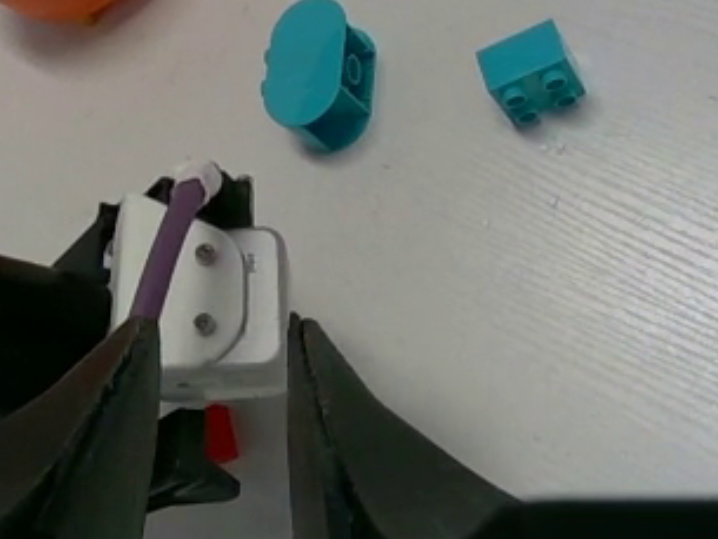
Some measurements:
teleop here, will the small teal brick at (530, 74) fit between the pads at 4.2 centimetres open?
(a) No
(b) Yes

b

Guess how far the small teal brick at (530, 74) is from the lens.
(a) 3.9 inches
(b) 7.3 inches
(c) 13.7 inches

c

